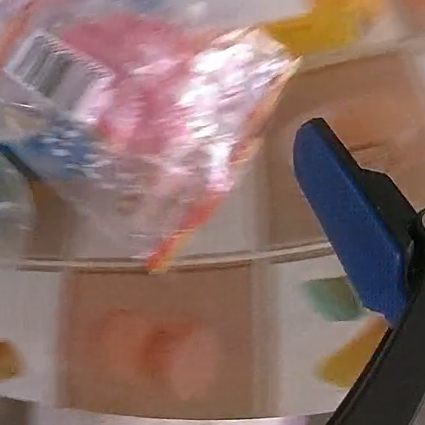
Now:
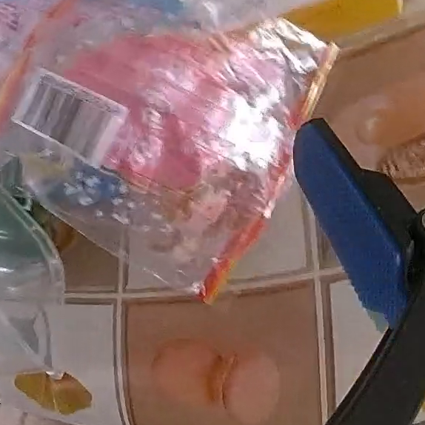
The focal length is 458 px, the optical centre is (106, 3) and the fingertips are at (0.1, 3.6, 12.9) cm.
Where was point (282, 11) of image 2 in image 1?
[252, 23]
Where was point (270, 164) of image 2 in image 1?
[231, 149]
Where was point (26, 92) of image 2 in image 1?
[20, 48]
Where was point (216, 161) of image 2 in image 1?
[185, 137]
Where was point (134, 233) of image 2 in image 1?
[100, 190]
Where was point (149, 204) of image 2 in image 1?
[120, 164]
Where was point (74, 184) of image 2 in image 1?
[51, 136]
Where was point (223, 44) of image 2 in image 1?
[202, 39]
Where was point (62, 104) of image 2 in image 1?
[52, 64]
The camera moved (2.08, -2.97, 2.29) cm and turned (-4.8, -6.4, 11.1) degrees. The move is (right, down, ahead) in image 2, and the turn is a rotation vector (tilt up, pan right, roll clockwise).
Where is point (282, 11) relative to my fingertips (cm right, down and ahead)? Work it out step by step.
Same point in image 1: (252, 23)
Lens distortion: large, but it mostly cancels out here
Without the rotation = (252, 23) rotated by (4.8, 6.4, -11.1) degrees = (308, -50)
Parallax in y = -50 - 11 = -61 px
Pixels from centre = -50 - 3 = -53 px
Depth = (focal length * move down - pixels from centre * move ahead) / parallax = (458 * (-2.97) - (-53) * 2.29) / (-61) = (-1360.26 - (-121.37)) / (-61) = -1238.89 / (-61) = 20.3 cm
Right of the camera: about 8.2 cm
Down from the camera: about 0.4 cm
Offset = (right, down, depth) - fingertips = (8.2, 0.4, 20.3) - (0.1, 3.6, 12.9) = (8.1, -3.2, 7.4) cm
Between the fingers? no
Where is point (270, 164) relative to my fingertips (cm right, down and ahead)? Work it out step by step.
Same point in image 1: (231, 149)
Lens distortion: too large to triangulate
Depth: about 17.2 cm
Right of the camera: about 6.8 cm
Down from the camera: about 6.7 cm
Offset = (right, down, depth) - fingertips = (6.8, 6.7, 17.2) - (0.1, 3.6, 12.9) = (6.7, 3.1, 4.3) cm
Between the fingers? no
